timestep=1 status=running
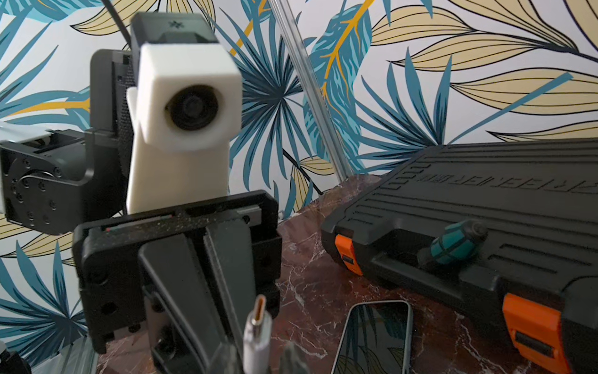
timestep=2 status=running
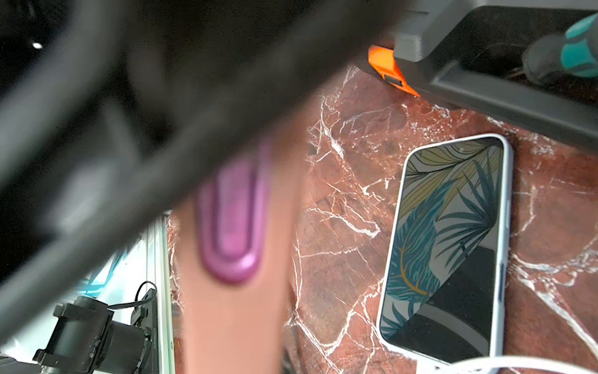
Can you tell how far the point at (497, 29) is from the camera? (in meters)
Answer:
0.222 meters.
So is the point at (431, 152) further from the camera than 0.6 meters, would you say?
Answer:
No.
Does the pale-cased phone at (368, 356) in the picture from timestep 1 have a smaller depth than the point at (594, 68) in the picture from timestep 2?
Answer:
No.
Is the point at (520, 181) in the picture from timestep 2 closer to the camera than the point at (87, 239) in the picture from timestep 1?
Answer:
No.
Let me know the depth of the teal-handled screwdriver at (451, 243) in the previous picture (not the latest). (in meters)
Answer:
0.311 meters.
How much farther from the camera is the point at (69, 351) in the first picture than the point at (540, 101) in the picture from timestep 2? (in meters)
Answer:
0.421 meters.
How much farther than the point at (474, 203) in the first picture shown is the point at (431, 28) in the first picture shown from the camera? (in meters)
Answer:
0.160 meters.
